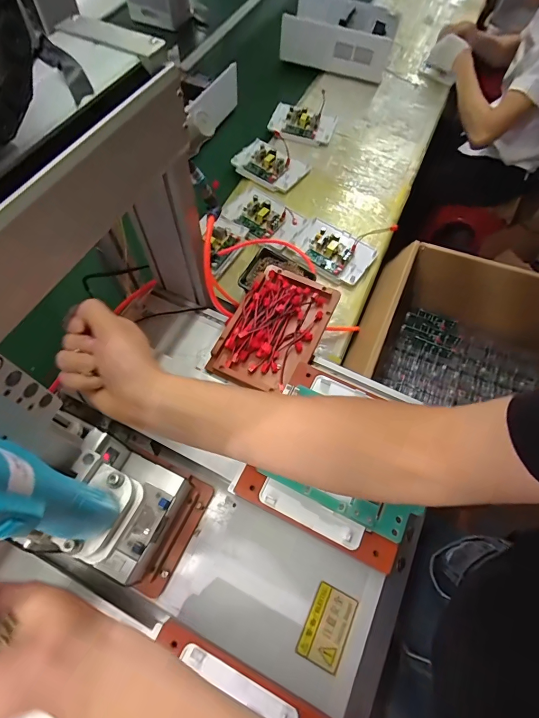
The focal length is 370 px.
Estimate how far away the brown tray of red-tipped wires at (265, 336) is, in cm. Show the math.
Edge pixels: (298, 275), (245, 386)
Actual span: about 20.6 cm
Span in the image = sqrt((298 - 245)^2 + (386 - 275)^2) = 123 px
Depth = focal length * actual span / span in the image = 370 * 20.6 / 123 = 62.0 cm
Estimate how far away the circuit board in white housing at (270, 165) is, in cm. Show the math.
Edge pixels: (248, 144), (290, 190)
Actual span: about 16.8 cm
Span in the image = sqrt((290 - 248)^2 + (190 - 144)^2) = 62 px
Depth = focal length * actual span / span in the image = 370 * 16.8 / 62 = 100.3 cm
